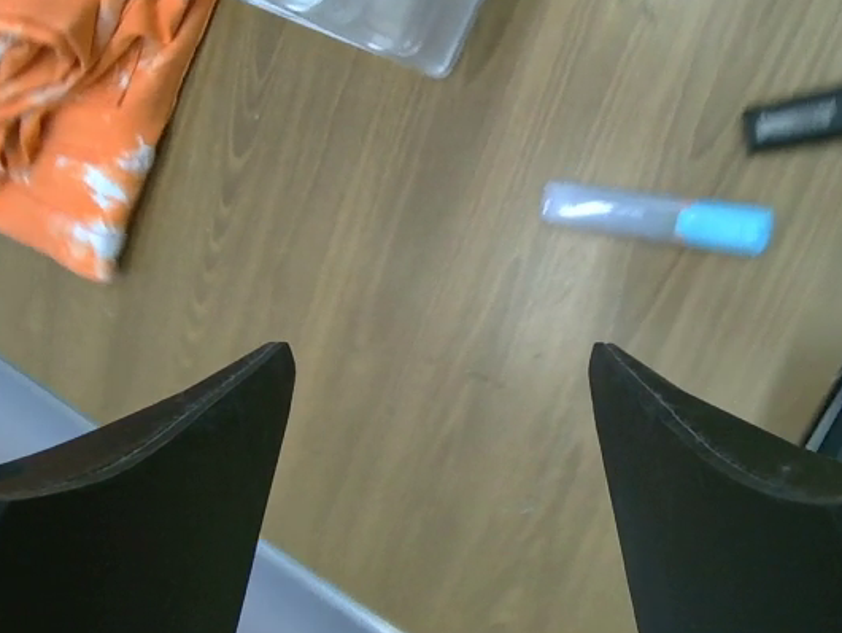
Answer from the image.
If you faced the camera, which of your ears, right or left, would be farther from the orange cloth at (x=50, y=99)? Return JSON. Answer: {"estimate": "left"}
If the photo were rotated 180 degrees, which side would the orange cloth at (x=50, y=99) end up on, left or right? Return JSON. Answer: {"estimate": "right"}
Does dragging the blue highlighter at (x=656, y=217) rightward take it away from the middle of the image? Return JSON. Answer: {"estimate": "yes"}
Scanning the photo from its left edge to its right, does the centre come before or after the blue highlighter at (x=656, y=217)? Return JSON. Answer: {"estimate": "before"}
